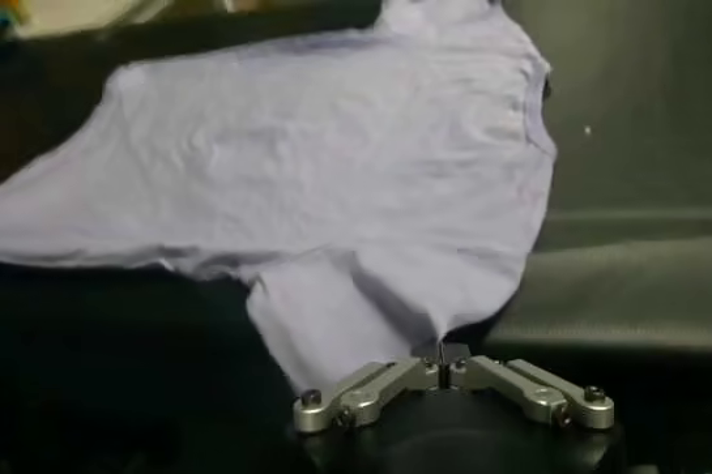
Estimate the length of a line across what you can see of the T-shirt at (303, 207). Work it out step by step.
True size ~ 44.4 cm
Endpoints: (62, 267), (553, 145)
Apparent size = sqrt((553 - 62)**2 + (267 - 145)**2) = 506 px
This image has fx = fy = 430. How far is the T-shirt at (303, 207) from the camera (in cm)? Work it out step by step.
Distance from the camera = focal length * true size / apparent size = 430 * 44.4 / 506 = 37.7 cm
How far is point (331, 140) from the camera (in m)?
0.424
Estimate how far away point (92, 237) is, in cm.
38.7
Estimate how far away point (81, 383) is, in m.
0.317
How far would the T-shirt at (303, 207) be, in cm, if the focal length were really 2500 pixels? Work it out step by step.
Distance from the camera = focal length * true size / apparent size = 2500 * 44.4 / 506 = 219.4 cm
